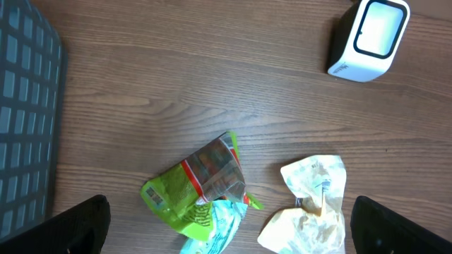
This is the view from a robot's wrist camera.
Looking at this frame, how far are the fingertips from the grey basket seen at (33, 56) in centimetres? Answer: 31.6
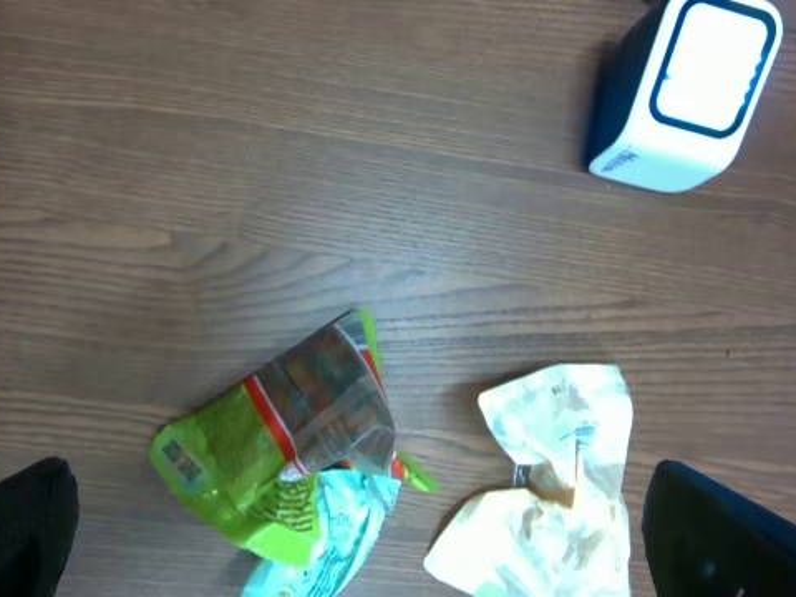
Looking at this frame, how far are the fingertips from the teal packet in centimetres? Answer: 26.3
